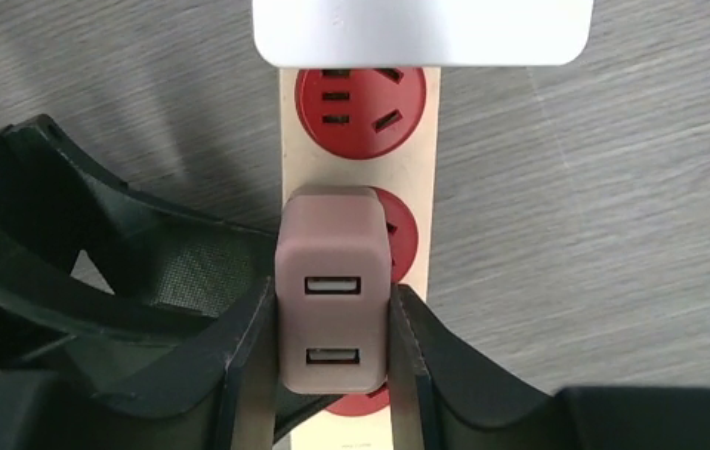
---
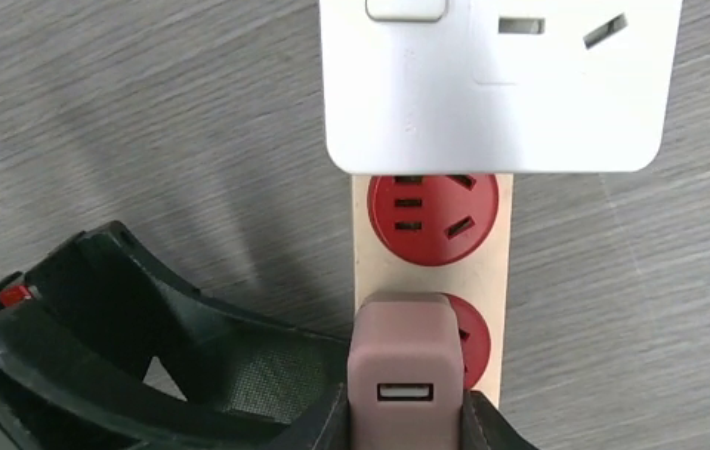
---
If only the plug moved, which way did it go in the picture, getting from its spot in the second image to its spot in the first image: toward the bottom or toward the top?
toward the top
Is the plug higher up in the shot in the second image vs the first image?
no
